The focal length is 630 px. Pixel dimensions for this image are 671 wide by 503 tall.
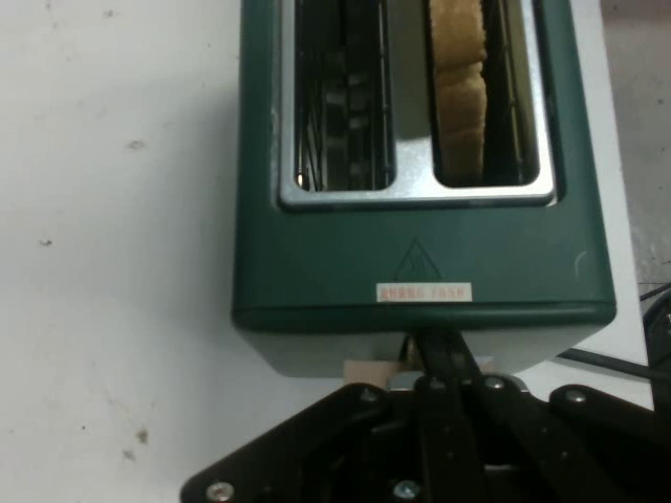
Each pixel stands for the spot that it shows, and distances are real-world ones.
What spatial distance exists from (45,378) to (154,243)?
0.323 feet

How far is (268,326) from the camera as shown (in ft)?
0.642

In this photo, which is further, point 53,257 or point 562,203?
point 53,257

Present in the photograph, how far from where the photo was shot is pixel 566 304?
0.628 ft

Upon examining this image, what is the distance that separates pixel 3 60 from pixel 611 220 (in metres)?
0.399

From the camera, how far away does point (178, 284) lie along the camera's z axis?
1.241 ft

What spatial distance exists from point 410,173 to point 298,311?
5.7cm

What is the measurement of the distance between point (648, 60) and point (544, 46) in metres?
0.977

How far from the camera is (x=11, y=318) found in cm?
38.0

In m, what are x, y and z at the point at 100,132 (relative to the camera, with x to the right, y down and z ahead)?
(-0.151, -0.076, 0.408)

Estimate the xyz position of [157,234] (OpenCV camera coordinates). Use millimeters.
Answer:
(-109, -10, 388)

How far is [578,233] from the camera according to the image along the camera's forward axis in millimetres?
198

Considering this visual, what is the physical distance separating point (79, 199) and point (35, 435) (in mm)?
141

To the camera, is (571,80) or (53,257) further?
(53,257)

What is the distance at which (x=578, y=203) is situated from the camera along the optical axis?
201 mm

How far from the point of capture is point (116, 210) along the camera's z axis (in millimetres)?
394

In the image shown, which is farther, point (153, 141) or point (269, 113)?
point (153, 141)

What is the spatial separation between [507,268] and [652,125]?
96.5 centimetres

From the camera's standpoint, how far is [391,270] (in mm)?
195

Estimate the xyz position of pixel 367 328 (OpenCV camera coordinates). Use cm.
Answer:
(1.0, 2.4, 19.4)

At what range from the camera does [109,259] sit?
1.264ft
